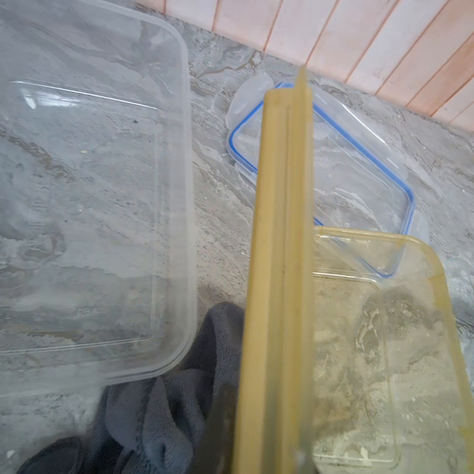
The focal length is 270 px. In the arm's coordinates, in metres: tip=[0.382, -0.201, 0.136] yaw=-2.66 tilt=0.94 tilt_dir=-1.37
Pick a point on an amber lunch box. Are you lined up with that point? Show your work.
Amber lunch box: at (382, 348)
Going straight down, the gripper lands at: (197, 381)
Offset right in the picture: about 0.182 m
Offset up in the picture: about 0.024 m
Picture right, in the arm's axes = (cos(yaw), sin(yaw)) = (cos(-2.66), sin(-2.66)) = (-0.886, -0.463)
Picture up, in the arm's axes = (-sin(yaw), cos(yaw)) = (0.463, -0.886)
Move = offset right * picture right + offset up * picture up = 0.182 * (-0.886, -0.463) + 0.024 * (0.463, -0.886) = (-0.150, -0.106) m
New position = tip + move = (0.382, -0.201) + (-0.150, -0.106) = (0.232, -0.307) m
Distance to move = sqrt((-0.150)^2 + (-0.106)^2) = 0.184 m
Lined up (within 0.02 m)? 0.184 >= 0.02, so no
